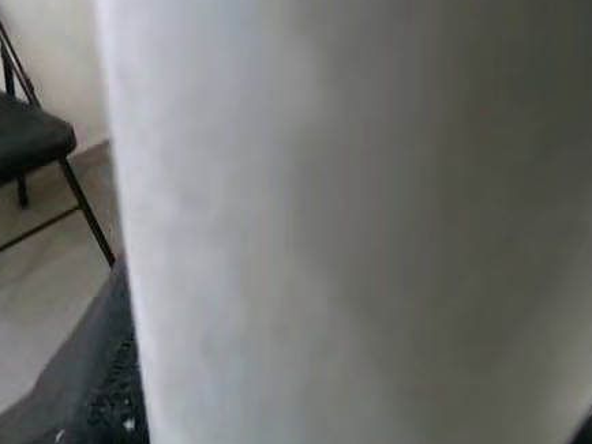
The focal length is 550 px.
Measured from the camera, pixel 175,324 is 0.061 m away.
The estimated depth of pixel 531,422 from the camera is 0.065 m.
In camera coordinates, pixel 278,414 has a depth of 0.062 m.
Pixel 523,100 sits 0.049 m from the camera.
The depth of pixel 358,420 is 0.063 m.
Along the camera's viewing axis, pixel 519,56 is 0.047 m out.
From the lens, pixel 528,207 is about 0.052 m away.
